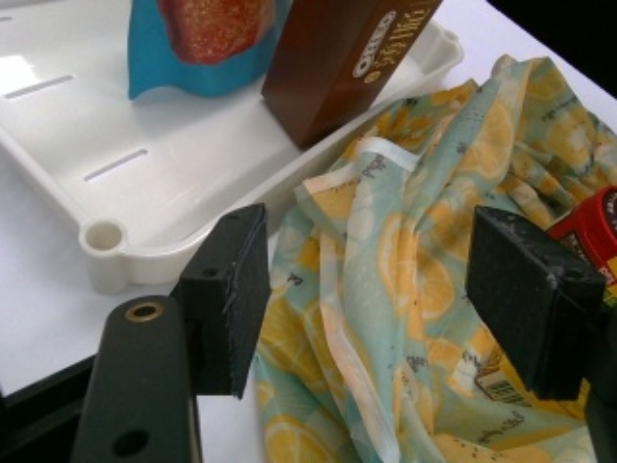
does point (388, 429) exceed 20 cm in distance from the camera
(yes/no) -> no
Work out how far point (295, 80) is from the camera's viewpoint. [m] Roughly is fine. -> 0.24
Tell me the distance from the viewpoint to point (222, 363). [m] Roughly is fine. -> 0.08
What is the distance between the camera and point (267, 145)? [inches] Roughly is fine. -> 10
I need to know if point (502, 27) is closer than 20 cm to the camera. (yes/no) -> no
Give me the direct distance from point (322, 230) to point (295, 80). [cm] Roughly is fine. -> 10
